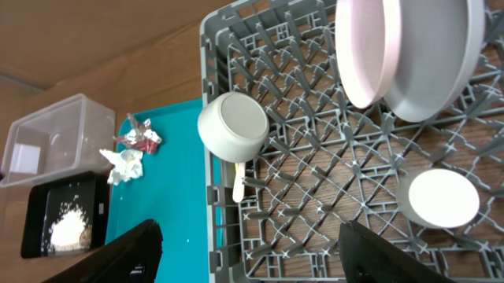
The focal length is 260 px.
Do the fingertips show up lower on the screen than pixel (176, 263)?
No
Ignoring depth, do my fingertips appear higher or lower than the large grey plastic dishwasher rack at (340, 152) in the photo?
Lower
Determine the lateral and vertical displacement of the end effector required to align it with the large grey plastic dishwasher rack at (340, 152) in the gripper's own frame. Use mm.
144 millimetres right and 116 millimetres down
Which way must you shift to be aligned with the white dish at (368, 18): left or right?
Right
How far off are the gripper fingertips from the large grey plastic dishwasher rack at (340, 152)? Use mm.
347 millimetres
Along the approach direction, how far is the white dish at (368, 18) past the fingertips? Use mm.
312 millimetres
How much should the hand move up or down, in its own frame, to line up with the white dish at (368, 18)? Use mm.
79 millimetres up
